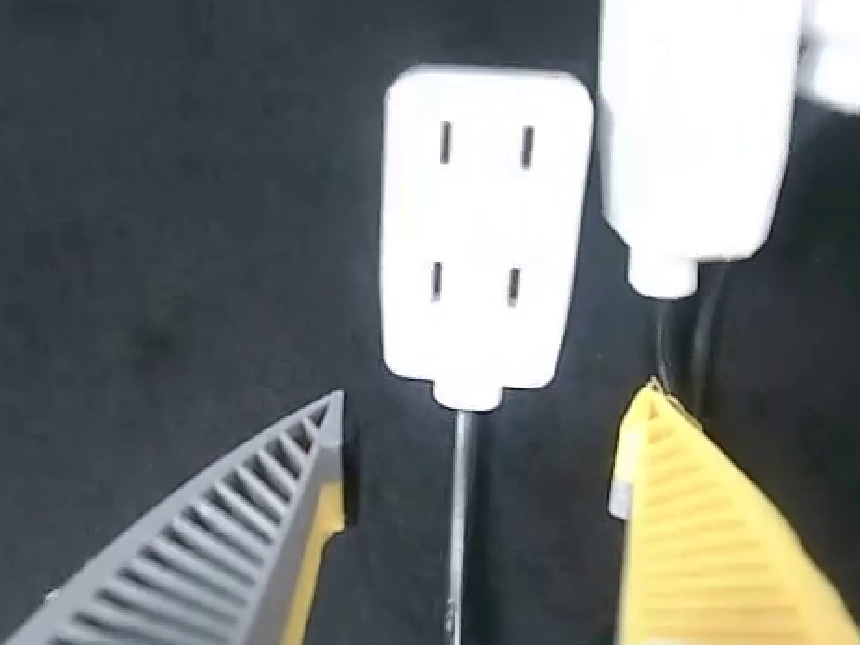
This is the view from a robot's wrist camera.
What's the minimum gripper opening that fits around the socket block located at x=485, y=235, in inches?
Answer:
My estimate is 1 inch.
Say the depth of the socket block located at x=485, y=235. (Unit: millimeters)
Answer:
The socket block located at x=485, y=235 sits about 122 millimeters away.
